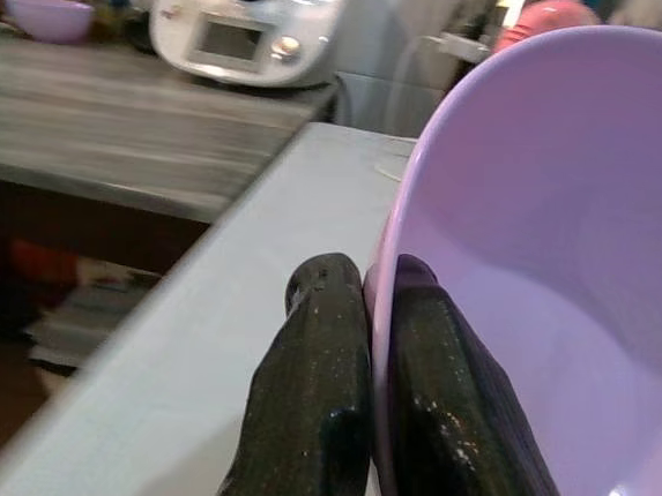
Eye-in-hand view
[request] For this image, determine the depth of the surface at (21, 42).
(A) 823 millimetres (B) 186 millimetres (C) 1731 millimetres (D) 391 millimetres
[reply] (A) 823 millimetres
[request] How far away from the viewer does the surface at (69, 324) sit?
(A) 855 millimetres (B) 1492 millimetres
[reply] (A) 855 millimetres
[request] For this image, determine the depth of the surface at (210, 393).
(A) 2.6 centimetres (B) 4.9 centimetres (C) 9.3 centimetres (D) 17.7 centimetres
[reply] (D) 17.7 centimetres
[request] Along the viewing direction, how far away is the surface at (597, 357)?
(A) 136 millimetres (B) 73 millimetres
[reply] (A) 136 millimetres
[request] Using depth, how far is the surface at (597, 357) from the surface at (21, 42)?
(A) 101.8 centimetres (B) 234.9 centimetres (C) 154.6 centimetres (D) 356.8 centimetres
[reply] (A) 101.8 centimetres
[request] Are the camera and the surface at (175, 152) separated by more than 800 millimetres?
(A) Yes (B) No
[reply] (B) No
